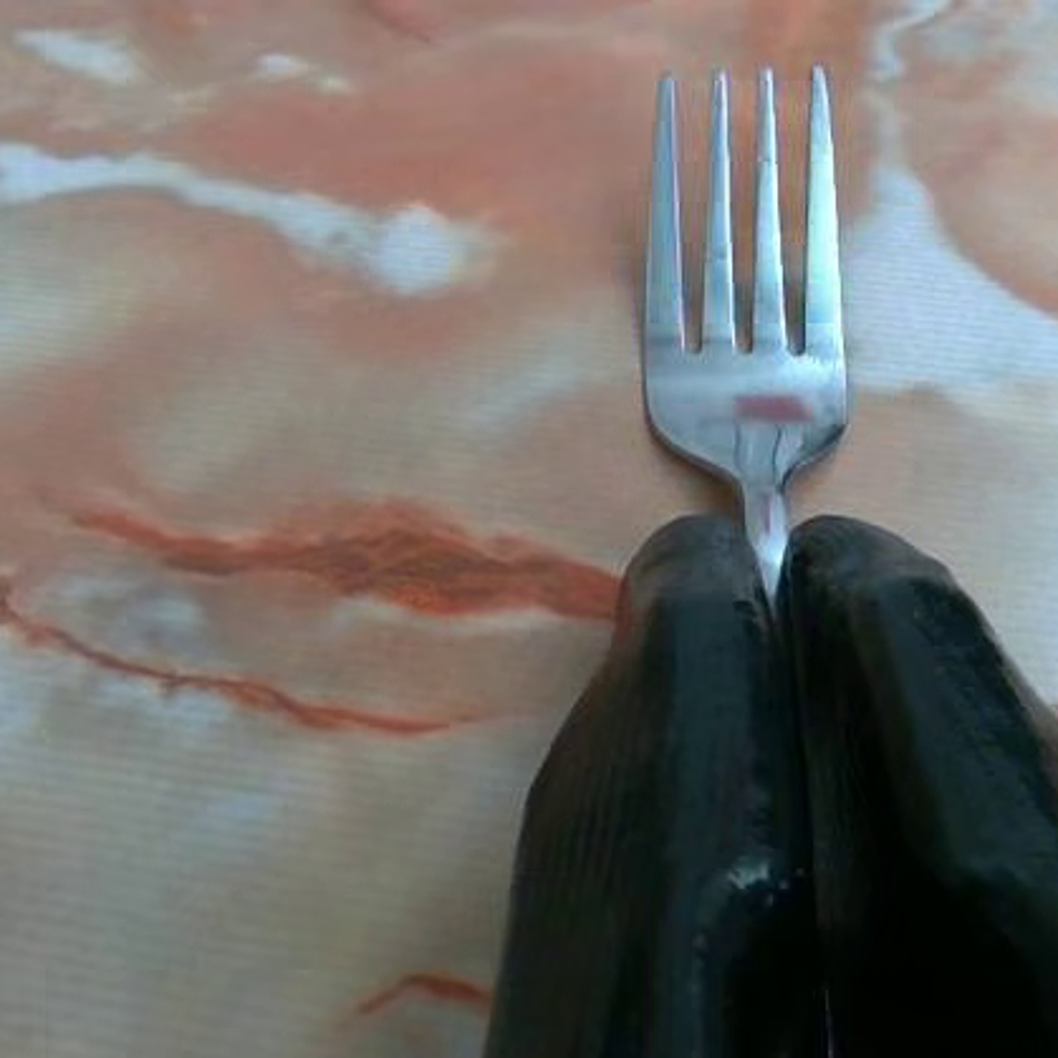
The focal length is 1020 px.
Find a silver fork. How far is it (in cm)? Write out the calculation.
Location: (743, 380)
Edges: (642, 341), (842, 330)
Size in the image = √((842 − 642)² + (341 − 330)²) = 200 px
Real size ≈ 2.5 cm
Depth = focal length × real size ÷ size in the image = 1020 × 2.5 ÷ 200 = 12.8 cm
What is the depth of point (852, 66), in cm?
15.4
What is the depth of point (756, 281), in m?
0.14
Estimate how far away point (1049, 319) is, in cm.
12.6
